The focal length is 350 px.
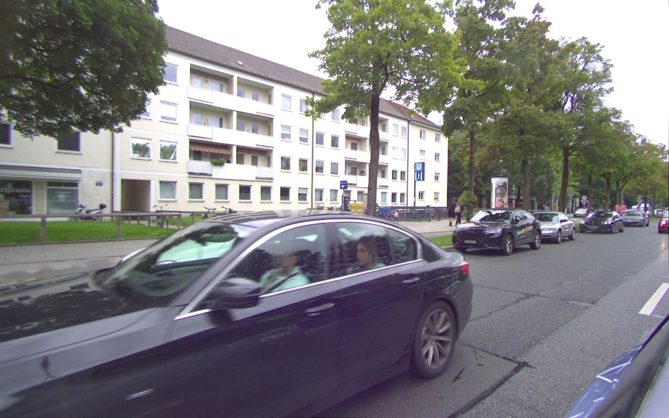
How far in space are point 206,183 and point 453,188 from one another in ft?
144

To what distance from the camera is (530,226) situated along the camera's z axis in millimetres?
12522

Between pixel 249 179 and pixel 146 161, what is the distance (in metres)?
8.56

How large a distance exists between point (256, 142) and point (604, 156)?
27131 mm

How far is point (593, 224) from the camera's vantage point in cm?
2230

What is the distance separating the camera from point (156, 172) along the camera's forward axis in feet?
85.6

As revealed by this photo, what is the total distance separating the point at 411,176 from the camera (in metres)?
48.2

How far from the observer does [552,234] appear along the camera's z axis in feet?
49.9

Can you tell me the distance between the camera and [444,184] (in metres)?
54.3

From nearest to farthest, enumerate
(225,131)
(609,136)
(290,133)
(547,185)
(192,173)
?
(609,136)
(192,173)
(225,131)
(290,133)
(547,185)

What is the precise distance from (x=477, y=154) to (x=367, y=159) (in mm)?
23189

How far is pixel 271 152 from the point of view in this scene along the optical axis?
33162 millimetres

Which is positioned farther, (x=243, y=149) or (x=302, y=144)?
(x=302, y=144)

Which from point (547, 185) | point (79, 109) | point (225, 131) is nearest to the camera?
point (79, 109)

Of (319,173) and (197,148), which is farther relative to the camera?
(319,173)

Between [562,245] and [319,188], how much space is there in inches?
1012

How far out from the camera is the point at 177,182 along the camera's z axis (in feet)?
88.9

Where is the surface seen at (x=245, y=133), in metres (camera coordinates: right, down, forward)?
(-7.51, -6.16, 30.86)

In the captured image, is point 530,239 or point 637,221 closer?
point 530,239

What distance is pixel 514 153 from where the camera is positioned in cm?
2041

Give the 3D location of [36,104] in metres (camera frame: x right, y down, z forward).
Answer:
(-13.16, -4.33, 15.53)

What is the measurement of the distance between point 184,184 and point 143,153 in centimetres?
357

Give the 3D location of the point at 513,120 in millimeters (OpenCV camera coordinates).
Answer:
(10127, -4490, 19091)
